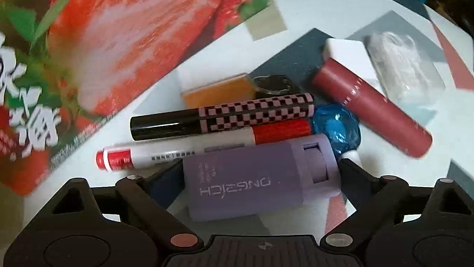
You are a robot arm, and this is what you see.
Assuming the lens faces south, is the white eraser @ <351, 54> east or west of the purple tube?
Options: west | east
west
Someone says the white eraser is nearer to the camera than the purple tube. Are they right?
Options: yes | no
no
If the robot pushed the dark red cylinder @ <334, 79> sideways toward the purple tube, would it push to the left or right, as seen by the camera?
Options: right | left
left
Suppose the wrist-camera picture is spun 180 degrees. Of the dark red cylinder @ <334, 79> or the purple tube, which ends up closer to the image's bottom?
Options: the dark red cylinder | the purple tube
the dark red cylinder
